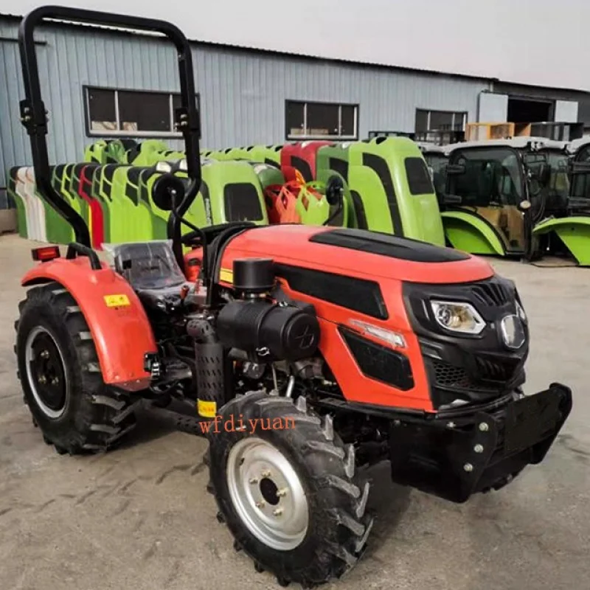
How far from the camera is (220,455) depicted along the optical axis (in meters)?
2.25

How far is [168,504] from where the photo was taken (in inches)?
105

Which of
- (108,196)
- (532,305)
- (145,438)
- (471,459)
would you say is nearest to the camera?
(471,459)

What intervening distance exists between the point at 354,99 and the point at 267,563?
1638 cm

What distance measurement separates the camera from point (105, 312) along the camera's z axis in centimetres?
277

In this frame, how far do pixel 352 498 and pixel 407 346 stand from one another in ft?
1.62

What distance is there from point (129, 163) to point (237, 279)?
9.68 meters

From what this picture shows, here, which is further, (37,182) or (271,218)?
(271,218)

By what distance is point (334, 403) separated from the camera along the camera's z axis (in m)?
2.27

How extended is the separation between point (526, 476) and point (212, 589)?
60.6 inches

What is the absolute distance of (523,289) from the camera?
7.26 m

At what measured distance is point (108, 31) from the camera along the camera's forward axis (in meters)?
13.0

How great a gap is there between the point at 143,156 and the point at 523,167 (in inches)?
241

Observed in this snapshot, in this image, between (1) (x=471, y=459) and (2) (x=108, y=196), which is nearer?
(1) (x=471, y=459)

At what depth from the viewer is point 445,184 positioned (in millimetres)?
9695

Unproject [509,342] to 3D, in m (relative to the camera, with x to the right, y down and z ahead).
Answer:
(0.70, 0.15, 2.15)

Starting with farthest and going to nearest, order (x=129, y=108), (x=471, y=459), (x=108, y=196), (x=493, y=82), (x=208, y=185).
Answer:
(x=493, y=82), (x=129, y=108), (x=108, y=196), (x=208, y=185), (x=471, y=459)

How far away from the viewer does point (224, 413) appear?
2217 mm

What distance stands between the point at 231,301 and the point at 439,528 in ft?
3.87

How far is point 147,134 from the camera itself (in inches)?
557

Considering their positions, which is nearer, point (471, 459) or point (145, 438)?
point (471, 459)

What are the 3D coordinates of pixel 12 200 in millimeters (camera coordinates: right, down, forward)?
(-5402, -1796, 12594)

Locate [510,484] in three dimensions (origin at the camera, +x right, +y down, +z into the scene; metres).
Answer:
(0.94, 0.83, 2.87)
